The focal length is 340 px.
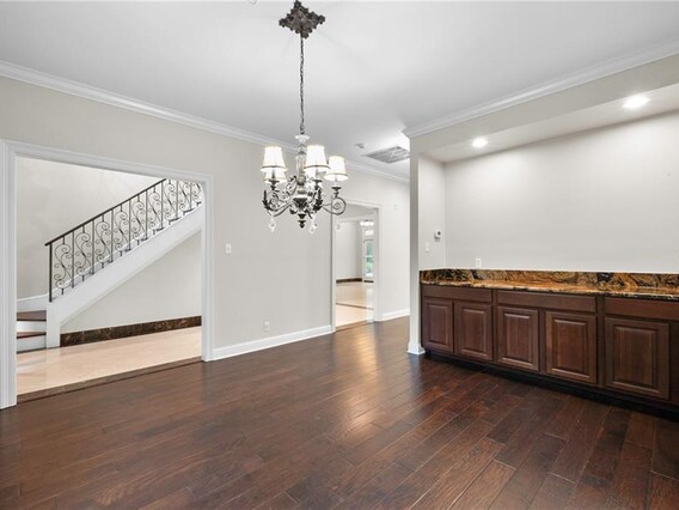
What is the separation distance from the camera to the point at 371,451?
223 cm

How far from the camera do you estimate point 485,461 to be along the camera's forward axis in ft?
7.01

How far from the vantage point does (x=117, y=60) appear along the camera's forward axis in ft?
9.33

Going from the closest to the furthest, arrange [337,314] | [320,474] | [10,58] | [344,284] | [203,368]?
1. [320,474]
2. [10,58]
3. [203,368]
4. [337,314]
5. [344,284]

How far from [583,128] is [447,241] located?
76.2 inches

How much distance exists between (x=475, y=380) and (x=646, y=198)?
2.38 meters

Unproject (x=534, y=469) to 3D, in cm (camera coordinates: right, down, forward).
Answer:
(116, 128, 205)

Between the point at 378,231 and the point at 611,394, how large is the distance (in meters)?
4.20

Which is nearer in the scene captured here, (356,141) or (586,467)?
(586,467)

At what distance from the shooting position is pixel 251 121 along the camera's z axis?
417cm

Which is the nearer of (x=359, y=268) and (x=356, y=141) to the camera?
(x=356, y=141)

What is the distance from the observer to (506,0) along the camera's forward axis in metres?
2.21

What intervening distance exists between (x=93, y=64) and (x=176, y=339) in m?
3.84

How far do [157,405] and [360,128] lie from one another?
372 centimetres

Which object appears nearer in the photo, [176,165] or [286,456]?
[286,456]

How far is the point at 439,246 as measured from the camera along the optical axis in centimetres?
469

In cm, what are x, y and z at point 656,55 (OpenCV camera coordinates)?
(249, -156, 272)

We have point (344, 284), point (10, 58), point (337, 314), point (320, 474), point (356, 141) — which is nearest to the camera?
point (320, 474)

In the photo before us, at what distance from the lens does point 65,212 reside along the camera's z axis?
5.64 metres

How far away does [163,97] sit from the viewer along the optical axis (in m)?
3.51

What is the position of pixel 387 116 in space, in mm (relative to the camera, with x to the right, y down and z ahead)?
(567, -1618, 4031)

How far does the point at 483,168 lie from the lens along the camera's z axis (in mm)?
4396

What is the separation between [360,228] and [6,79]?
13.0 m
